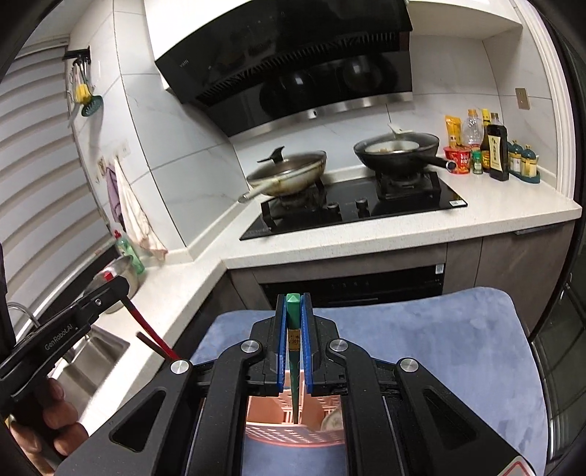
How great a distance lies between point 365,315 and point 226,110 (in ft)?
3.168

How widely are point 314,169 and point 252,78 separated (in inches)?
18.13

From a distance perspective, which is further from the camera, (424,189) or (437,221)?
(424,189)

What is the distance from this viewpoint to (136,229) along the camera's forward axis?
0.661 m

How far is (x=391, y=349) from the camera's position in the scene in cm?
33.5

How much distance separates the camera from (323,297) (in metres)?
0.713

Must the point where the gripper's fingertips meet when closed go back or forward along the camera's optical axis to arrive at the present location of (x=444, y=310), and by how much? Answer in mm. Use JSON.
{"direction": "forward", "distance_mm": 221}

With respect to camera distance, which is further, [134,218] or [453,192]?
[134,218]

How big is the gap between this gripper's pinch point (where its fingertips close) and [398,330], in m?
0.320

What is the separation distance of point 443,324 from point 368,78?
0.876 meters

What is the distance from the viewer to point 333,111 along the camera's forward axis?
84.1 centimetres

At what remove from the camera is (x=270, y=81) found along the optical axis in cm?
72.9

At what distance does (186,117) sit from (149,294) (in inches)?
27.92

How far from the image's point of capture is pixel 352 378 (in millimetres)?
60

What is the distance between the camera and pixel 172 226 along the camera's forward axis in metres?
0.702

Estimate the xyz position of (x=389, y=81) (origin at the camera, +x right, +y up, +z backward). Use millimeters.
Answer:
(381, 660, -669)

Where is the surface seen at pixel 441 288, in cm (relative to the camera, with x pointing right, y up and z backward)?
(45.5, -13.1, -58.8)

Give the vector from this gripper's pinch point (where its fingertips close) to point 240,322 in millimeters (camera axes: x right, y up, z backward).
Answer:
(-129, -146, -381)

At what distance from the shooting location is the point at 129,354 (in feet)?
1.335

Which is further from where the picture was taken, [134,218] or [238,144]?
[238,144]

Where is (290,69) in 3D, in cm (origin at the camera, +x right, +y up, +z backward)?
(-1.3, 67.8, -67.7)

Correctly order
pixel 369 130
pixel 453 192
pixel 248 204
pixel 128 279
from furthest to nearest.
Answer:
pixel 248 204 → pixel 369 130 → pixel 128 279 → pixel 453 192

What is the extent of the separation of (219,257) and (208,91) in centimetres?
65.3

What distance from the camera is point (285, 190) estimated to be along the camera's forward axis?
761mm

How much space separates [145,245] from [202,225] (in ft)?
0.789

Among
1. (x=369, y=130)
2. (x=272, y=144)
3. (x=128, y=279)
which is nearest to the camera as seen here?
(x=128, y=279)

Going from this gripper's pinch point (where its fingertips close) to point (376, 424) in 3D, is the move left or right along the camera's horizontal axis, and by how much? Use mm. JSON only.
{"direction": "right", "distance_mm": 20}
